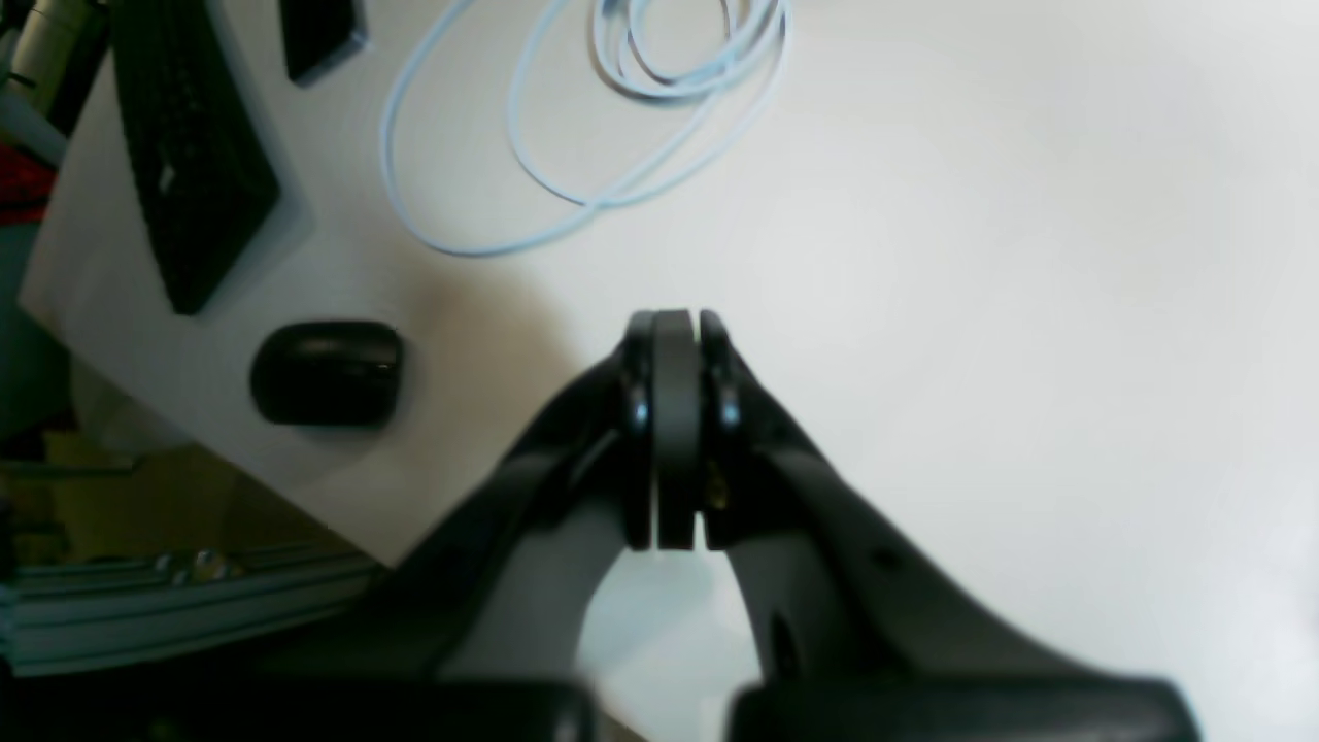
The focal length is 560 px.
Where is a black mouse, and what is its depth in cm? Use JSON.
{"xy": [327, 372], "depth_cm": 32.2}
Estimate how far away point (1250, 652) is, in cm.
16.6
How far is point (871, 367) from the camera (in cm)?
23.1
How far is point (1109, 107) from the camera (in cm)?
21.2
